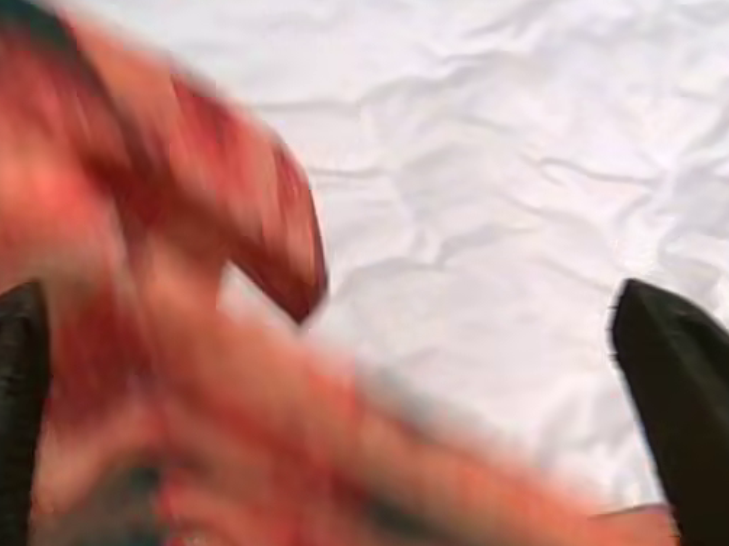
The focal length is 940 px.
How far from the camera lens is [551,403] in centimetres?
58.1

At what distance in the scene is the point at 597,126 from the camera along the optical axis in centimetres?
71.6

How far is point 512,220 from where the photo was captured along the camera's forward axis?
2.155ft

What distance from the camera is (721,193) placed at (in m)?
0.72

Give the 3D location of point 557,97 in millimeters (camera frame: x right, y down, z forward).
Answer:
(140, -129, 718)

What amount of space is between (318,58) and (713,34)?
0.34m

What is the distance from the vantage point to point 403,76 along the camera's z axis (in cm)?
69.0

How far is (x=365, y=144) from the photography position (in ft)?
2.14

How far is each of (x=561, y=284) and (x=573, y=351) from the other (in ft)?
0.16

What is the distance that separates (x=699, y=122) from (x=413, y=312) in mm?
311

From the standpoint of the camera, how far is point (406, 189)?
643 millimetres

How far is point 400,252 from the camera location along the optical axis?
61.2 cm

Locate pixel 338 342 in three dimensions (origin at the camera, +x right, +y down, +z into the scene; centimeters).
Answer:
(-1.7, 4.2, 56.0)

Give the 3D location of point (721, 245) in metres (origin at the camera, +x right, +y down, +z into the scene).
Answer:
(0.253, -0.018, 0.696)

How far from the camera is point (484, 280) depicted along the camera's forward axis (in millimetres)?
616
